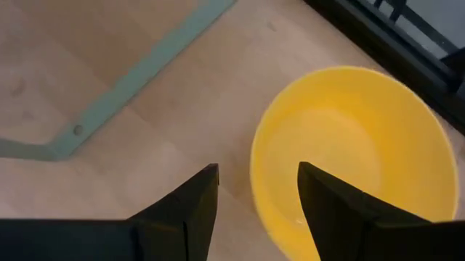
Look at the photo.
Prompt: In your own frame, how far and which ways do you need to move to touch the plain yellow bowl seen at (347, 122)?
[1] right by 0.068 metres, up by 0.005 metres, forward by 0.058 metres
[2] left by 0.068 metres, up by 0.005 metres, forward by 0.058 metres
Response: [1]

